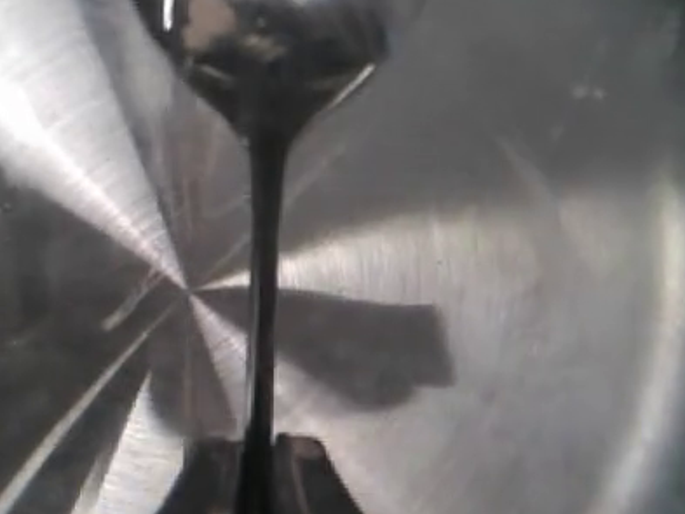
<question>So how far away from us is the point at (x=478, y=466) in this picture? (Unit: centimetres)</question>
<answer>18 cm</answer>
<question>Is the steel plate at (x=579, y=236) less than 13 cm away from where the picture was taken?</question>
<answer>no</answer>
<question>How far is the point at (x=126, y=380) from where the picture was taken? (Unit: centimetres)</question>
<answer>17 cm</answer>
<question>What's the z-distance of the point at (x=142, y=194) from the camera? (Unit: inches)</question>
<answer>6 in</answer>
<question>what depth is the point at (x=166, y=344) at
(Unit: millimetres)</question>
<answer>168 mm</answer>
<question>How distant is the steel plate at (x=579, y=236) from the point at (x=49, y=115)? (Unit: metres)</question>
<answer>0.11 m</answer>
